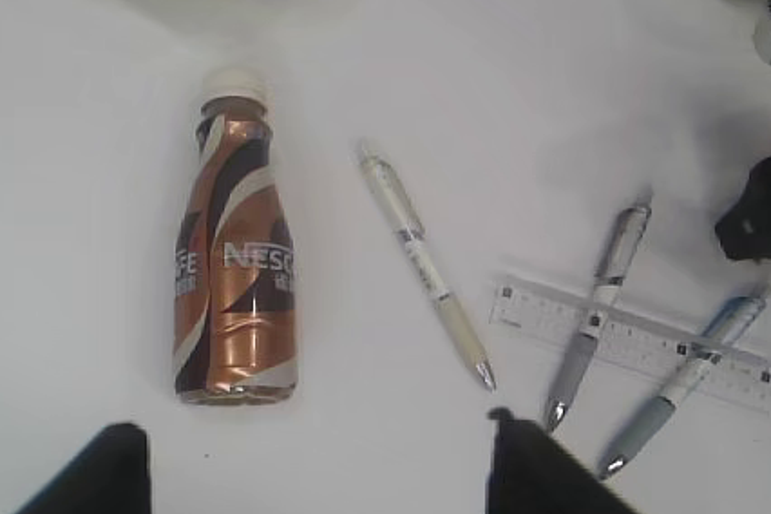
After turning the printed photo 360 degrees, which side of the bottle at pixel column 234, row 245 is the ruler at pixel column 639, row 344 on, left or right?
Right

Were the bottle at pixel column 234, row 245 swapped with the pen at pixel column 382, row 180, would the bottle at pixel column 234, row 245 move toward the right side of the frame?
Yes

Hit the ruler at pixel column 639, row 344 from its left side, as seen in the image: would it move toward the picture's middle?
No

